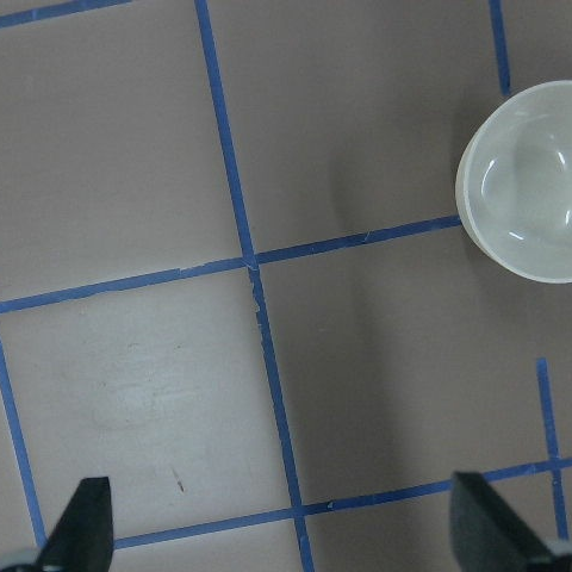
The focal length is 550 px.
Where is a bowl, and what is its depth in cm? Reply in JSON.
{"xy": [534, 175], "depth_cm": 48.1}
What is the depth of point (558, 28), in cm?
46.8
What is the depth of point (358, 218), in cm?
48.6
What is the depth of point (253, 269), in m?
0.491
